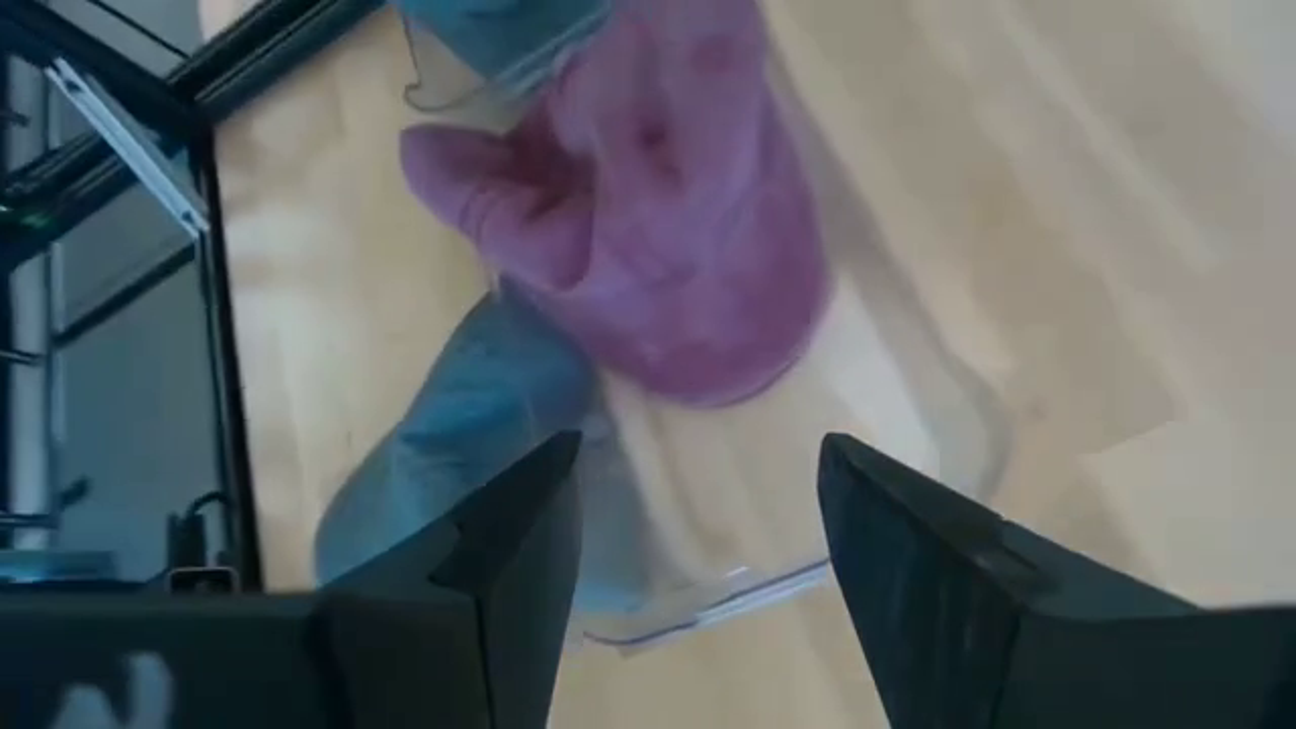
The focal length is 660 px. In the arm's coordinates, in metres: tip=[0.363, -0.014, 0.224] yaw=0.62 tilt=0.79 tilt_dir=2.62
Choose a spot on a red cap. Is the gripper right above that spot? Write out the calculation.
Red cap: pixel (689, 203)
Going straight down, the gripper lands at: (858, 552)
Gap right in the image ≈ -0.038 m
Gap up in the image ≈ 0.126 m
Image right, in the arm's axes = (cos(yaw), sin(yaw)) = (cos(0.62), sin(0.62)) = (0.814, 0.581)
Image up, in the arm's axes = (-sin(yaw), cos(yaw)) = (-0.581, 0.814)
Move = gap right * image right + gap up * image up = -0.038 * (0.814, 0.581) + 0.126 * (-0.581, 0.814) = (-0.104, 0.080) m
Goal = tip + move = (0.363, -0.014) + (-0.104, 0.080) = (0.259, 0.066) m
Distance to move = sqrt((-0.104)^2 + 0.080^2) = 0.131 m
Lined up (within 0.02 m)? 0.131 >= 0.02, so no
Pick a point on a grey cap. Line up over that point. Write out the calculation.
Grey cap: pixel (466, 456)
Going straight down, the gripper lands at: (858, 552)
Gap right in the image ≈ -0.185 m
Gap up in the image ≈ 0.049 m
Image right, in the arm's axes = (cos(yaw), sin(yaw)) = (cos(0.62), sin(0.62)) = (0.814, 0.581)
Image up, in the arm's axes = (-sin(yaw), cos(yaw)) = (-0.581, 0.814)
Move = gap right * image right + gap up * image up = -0.185 * (0.814, 0.581) + 0.049 * (-0.581, 0.814) = (-0.179, -0.068) m
Goal = tip + move = (0.363, -0.014) + (-0.179, -0.068) = (0.184, -0.082) m
Distance to move = sqrt((-0.179)^2 + (-0.068)^2) = 0.191 m
Already lined up (within 0.02 m)? 0.191 >= 0.02, so no
